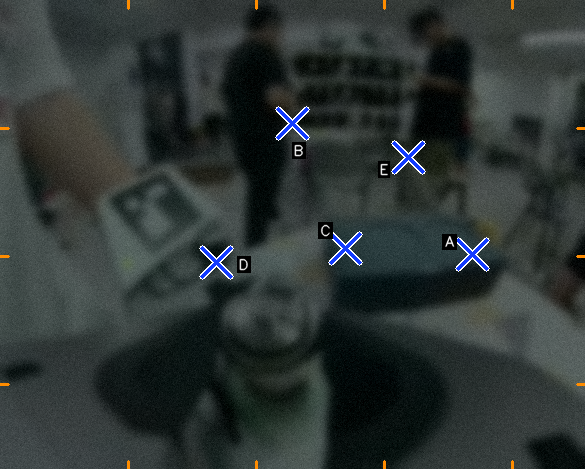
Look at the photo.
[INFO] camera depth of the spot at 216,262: 172 mm
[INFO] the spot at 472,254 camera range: 242 mm
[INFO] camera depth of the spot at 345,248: 274 mm
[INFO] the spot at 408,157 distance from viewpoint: 796 mm
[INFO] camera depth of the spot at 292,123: 2878 mm
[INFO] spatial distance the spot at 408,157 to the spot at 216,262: 891 mm
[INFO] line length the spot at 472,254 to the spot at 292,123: 3122 mm
